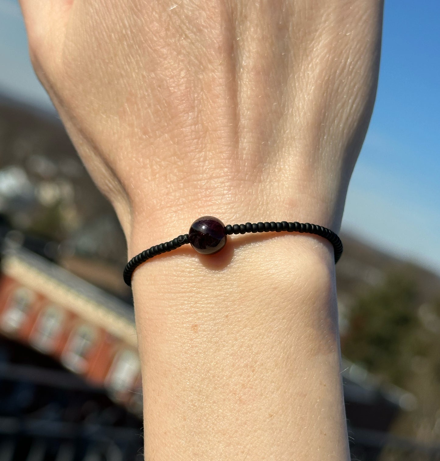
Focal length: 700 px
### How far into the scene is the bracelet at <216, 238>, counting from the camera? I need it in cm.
about 18.4 cm

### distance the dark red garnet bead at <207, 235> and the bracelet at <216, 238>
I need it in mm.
about 2 mm

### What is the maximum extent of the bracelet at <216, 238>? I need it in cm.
about 5.6 cm

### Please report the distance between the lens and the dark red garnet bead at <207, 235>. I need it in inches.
about 7.2 in

